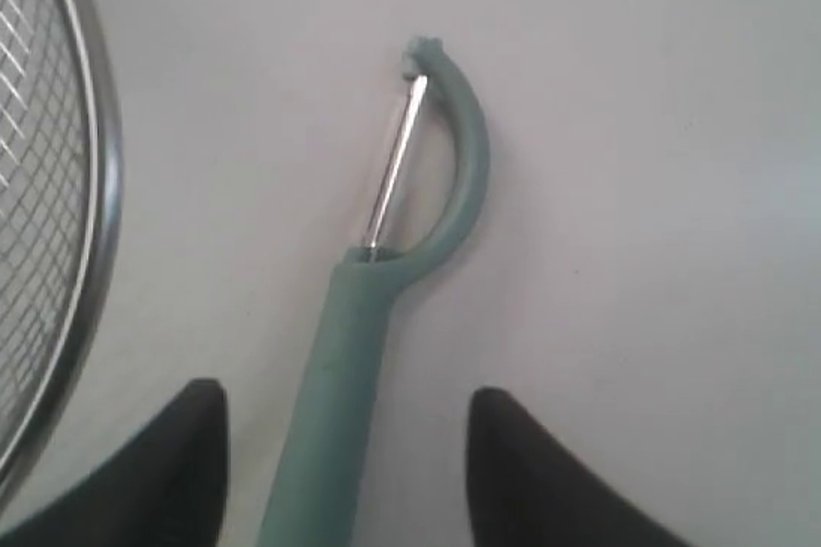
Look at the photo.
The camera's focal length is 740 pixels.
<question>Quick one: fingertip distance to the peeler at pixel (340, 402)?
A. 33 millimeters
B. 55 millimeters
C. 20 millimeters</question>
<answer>B</answer>
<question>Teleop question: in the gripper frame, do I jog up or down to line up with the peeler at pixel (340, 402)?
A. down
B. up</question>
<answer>A</answer>
